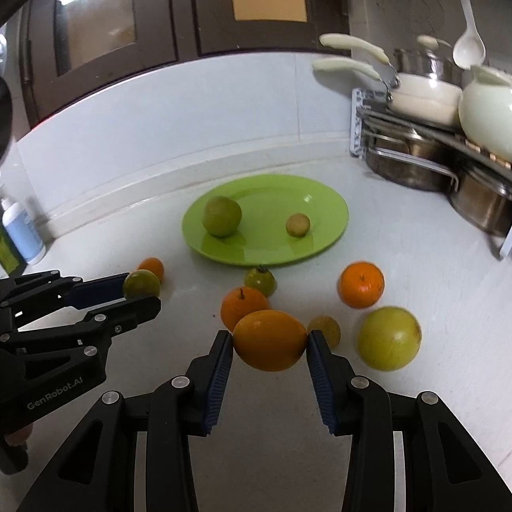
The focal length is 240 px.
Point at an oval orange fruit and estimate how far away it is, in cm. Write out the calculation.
Pixel: (269, 338)
Edge pixels: (238, 322), (300, 357)
Size in pixels = √((300 − 238)² + (357 − 322)²) = 71 px
True size ≈ 3.4 cm
Distance from the camera = focal length × true size / size in pixels = 240 × 3.4 / 71 = 11.5 cm
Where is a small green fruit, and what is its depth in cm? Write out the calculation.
Pixel: (223, 212)
Edge pixels: (218, 237), (226, 197)
Size in pixels = √((226 − 218)² + (237 − 197)²) = 41 px
True size ≈ 4.8 cm
Distance from the camera = focal length × true size / size in pixels = 240 × 4.8 / 41 = 28.1 cm
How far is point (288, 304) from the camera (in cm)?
22.2
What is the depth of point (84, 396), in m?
0.16
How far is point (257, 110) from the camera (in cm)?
39.4
